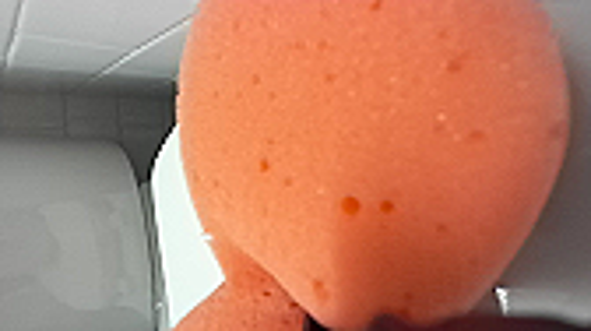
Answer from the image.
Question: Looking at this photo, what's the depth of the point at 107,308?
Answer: The point at 107,308 is at a depth of 38.8 cm.

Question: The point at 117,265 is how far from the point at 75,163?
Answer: A straight line from the point at 75,163 to the point at 117,265 would be 14.3 cm long.

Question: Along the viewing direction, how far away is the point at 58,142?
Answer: The depth of the point at 58,142 is 40.4 cm.

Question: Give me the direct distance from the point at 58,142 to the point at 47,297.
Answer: A straight line from the point at 58,142 to the point at 47,297 would be 19.2 cm long.

